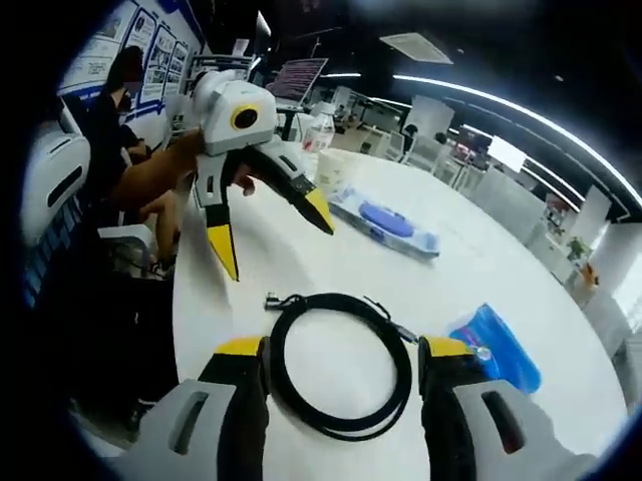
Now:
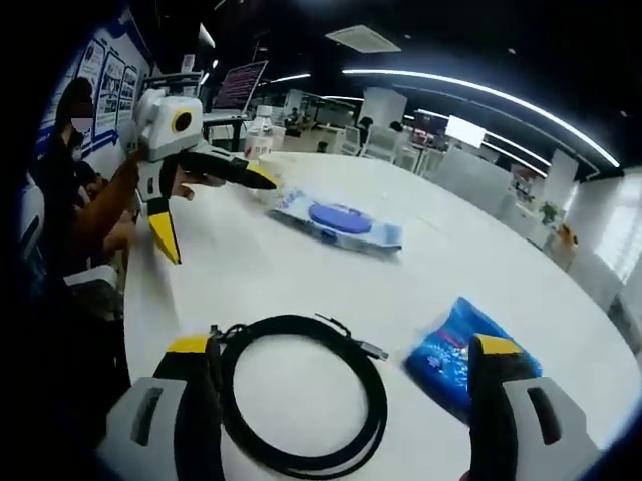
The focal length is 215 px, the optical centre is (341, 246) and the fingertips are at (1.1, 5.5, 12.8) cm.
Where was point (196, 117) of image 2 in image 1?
[263, 115]
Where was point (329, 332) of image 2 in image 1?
[372, 313]
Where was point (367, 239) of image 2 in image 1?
[410, 242]
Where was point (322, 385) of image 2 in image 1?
[360, 358]
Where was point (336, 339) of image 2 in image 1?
[377, 320]
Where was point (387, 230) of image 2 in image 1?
[427, 238]
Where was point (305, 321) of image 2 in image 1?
[353, 301]
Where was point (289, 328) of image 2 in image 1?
[338, 305]
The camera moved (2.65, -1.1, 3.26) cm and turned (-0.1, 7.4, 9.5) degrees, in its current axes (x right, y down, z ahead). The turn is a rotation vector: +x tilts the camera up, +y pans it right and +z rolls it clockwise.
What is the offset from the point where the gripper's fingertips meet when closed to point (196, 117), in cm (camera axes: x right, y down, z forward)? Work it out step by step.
Same point in image 1: (263, 115)
Lens distortion: too large to triangulate
Depth by eye ≈ 16.2 cm
Right of the camera ≈ -15.9 cm
Down from the camera ≈ -14.1 cm
From the fingertips = (right, down, depth) - fingertips = (-15.9, -14.1, 16.2) - (1.1, 5.5, 12.8) = (-17.0, -19.6, 3.4) cm
Between the fingers? no
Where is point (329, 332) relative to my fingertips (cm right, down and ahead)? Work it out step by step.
Same point in image 1: (372, 313)
Lens distortion: too large to triangulate
Depth by eye ≈ 17.2 cm
Right of the camera ≈ -1.0 cm
Down from the camera ≈ 7.3 cm
From the fingertips = (right, down, depth) - fingertips = (-1.0, 7.3, 17.2) - (1.1, 5.5, 12.8) = (-2.1, 1.8, 4.4) cm
Between the fingers? no
